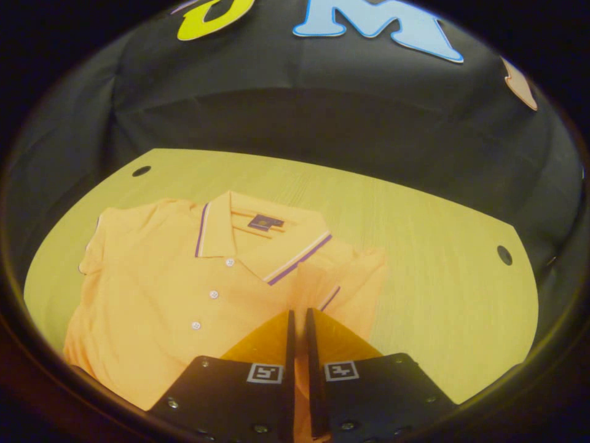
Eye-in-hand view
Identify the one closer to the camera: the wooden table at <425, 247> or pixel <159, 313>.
pixel <159, 313>
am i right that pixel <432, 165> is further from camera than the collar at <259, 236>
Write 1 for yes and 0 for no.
1
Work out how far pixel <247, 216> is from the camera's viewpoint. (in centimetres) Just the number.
24.8
